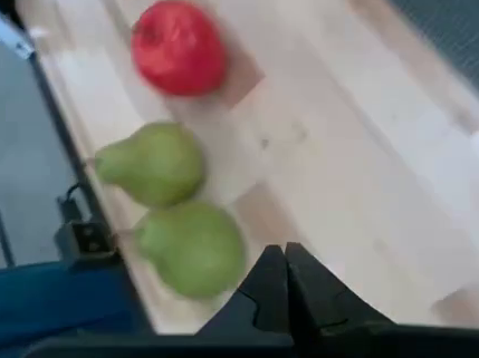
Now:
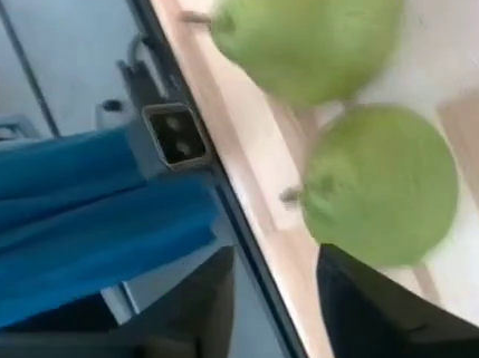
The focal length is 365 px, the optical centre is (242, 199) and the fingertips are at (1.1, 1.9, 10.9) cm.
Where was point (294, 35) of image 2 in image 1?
[133, 166]
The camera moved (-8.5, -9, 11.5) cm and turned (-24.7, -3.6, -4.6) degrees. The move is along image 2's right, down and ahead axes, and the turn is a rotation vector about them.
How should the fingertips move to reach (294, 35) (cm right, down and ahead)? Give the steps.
In image 1: (133, 166)
Lens distortion: small
Corrected for the turn = (133, 166) rotated by (24.7, 3.6, 4.6) degrees = (154, -18)
Parallax in x = 154 - 294 = -140 px
Pixels from centre = 154 - 242 = -88 px
Depth = (focal length · move right - pixels from centre · move ahead) / parallax = (365 · (-8.5) - (-88) · 11.5) / (-140) = (-3102.5 - (-1012)) / (-140) = -2090.5 / (-140) = 14.9 cm
Right of the camera = (x - centre x) · depth / focal length = (294 - 242) · 14.9 / 365 = 2.1 cm
Down from the camera = (y - centre y) · depth / focal length = (35 - 199) · 14.9 / 365 = -6.7 cm
From the fingertips = (right, down, depth) - fingertips = (2.1, -6.7, 14.9) - (1.1, 1.9, 10.9) = (1.0, -8.6, 4.0) cm
If I closed now, would that point be between the fingertips? no
